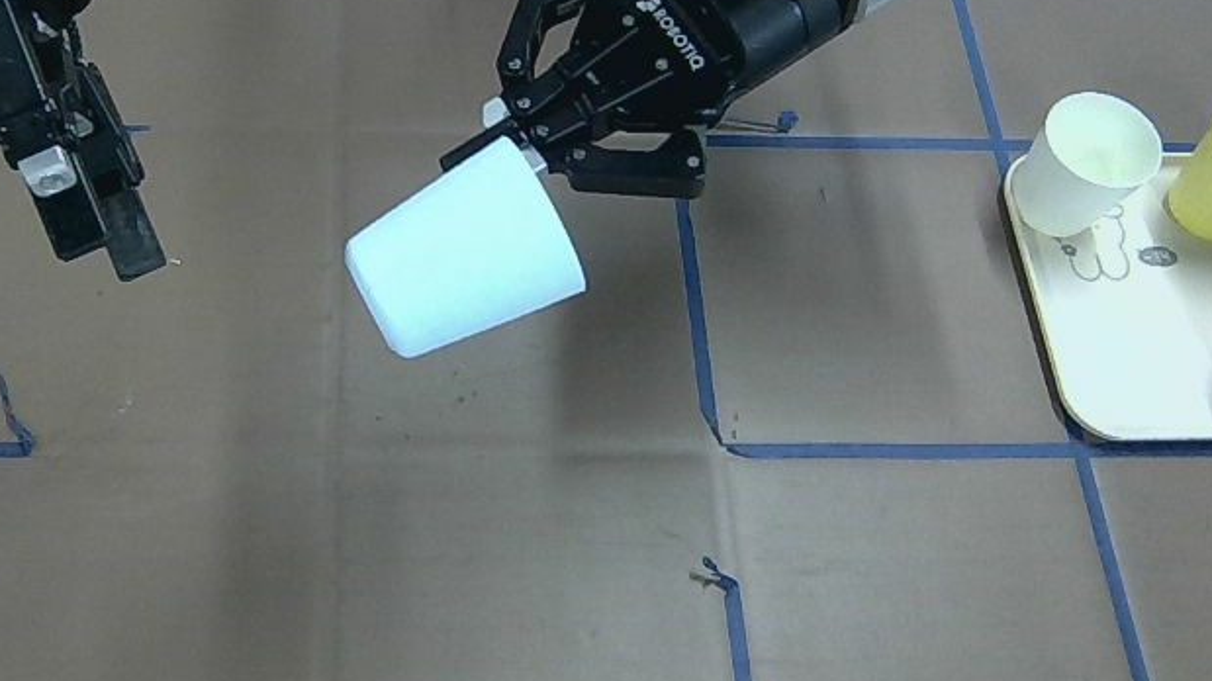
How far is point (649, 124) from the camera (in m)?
0.586
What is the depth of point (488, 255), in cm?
56.2
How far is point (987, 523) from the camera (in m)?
0.850
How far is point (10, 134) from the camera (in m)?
0.498
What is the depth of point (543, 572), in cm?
82.4
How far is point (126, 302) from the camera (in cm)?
90.0
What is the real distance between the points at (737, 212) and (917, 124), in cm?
16.3
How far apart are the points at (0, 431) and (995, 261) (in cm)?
67.2
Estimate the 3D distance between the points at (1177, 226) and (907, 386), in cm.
24.4
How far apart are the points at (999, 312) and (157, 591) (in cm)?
58.0
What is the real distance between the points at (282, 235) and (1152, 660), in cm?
60.1
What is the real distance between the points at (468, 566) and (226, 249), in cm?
26.8
